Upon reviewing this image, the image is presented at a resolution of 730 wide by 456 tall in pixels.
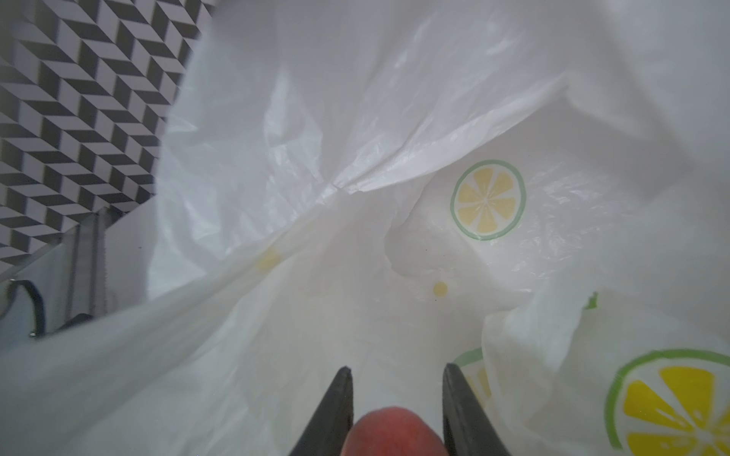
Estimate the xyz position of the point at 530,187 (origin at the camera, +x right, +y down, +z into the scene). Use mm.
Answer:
(127, -38, 219)

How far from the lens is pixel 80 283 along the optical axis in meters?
0.333

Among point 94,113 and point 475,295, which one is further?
point 94,113

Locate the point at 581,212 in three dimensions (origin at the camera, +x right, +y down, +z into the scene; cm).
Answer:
(16.0, -1.7, 20.6)

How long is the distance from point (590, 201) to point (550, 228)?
0.037m

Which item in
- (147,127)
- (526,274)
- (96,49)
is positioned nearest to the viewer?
(526,274)

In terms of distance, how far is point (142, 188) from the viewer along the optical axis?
433 mm

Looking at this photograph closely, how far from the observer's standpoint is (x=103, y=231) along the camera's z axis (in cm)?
39.0

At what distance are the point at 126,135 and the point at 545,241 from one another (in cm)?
56.8

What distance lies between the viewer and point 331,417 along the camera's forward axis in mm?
69

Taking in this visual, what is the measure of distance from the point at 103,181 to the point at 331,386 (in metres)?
0.542

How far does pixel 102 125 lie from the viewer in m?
0.364

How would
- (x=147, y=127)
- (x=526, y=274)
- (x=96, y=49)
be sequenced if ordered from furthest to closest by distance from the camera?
(x=147, y=127) → (x=96, y=49) → (x=526, y=274)

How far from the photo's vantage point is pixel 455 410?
0.237ft

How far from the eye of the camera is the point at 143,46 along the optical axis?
34.6 cm

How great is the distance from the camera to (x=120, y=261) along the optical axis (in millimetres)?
341

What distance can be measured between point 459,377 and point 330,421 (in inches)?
1.64

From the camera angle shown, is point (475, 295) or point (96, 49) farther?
point (96, 49)

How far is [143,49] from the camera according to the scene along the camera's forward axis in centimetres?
34.7

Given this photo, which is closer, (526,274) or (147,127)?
(526,274)

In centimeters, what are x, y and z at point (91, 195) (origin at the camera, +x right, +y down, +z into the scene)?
(-45.7, -5.8, 39.9)

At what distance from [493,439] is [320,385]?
6.48 inches

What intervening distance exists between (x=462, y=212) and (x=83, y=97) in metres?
0.505
